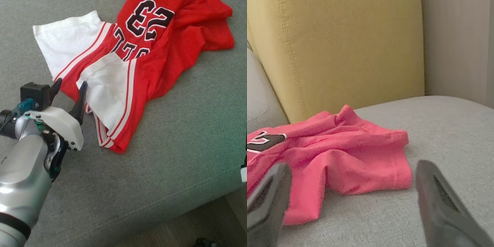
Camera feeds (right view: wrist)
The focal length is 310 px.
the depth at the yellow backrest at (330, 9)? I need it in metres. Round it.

0.57m

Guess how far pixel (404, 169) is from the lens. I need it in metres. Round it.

0.30m

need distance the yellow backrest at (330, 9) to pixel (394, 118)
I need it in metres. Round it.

0.25m

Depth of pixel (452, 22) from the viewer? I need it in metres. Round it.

0.61m

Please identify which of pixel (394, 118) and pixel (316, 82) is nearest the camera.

Pixel (394, 118)

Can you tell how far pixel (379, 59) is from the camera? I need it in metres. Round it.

0.64m

